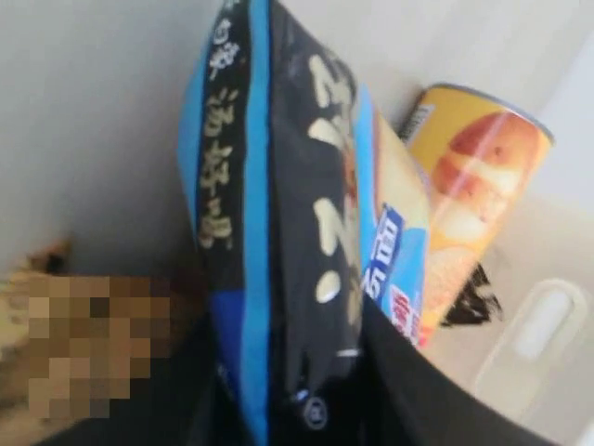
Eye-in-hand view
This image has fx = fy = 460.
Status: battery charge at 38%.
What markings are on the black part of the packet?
It has pale, gold-toned Chinese characters printed on it.
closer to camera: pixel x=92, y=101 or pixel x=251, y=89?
pixel x=251, y=89
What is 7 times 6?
7 times 6 is 42.
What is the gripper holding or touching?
It appears to be holding a black and blue packet by its lower end.
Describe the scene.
A shiny black and blue packet with Chinese characters fills the middle of the view, close to the camera. Behind it is an orange and yellow can on a pale surface, with a white object at the right. The lower left has a brownish area that is partly pixelated.
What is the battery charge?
38%
